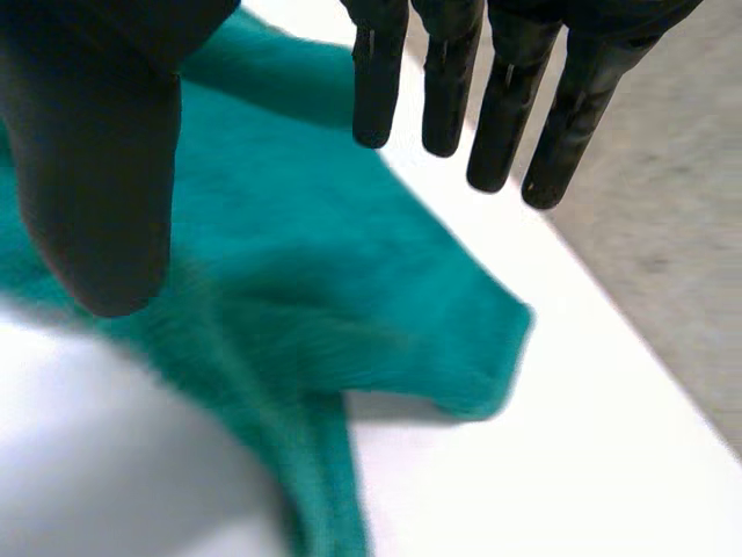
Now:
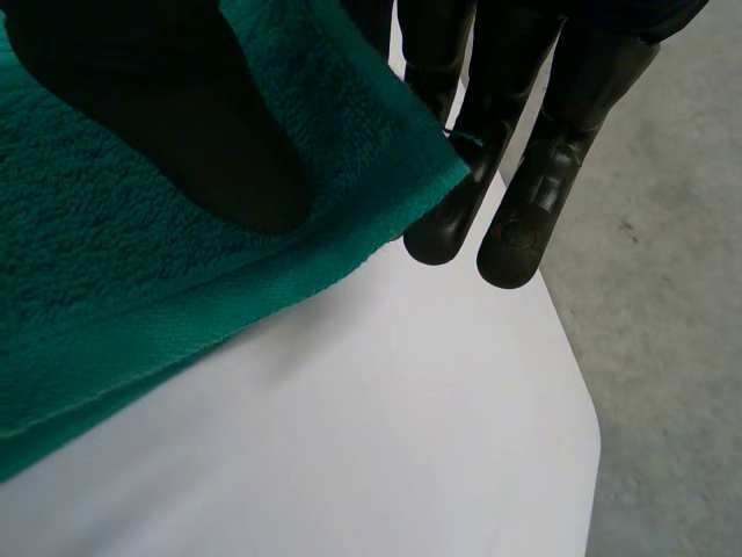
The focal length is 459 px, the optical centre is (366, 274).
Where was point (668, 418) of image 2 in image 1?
out of view
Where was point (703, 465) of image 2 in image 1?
out of view
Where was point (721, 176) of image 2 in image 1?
out of view
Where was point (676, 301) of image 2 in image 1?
out of view
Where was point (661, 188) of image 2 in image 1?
out of view
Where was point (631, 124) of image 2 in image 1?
out of view
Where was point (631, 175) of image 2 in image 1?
out of view
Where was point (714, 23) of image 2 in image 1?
out of view
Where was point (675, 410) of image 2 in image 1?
out of view
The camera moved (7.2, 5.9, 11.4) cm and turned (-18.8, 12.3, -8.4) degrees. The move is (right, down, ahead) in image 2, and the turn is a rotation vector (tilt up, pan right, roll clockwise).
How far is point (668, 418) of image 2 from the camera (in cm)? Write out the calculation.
Match in image 1: out of view, so can't triangulate
Depth ≈ 54.7 cm
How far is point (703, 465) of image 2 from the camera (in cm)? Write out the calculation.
Match in image 1: out of view, so can't triangulate
Depth ≈ 54.2 cm
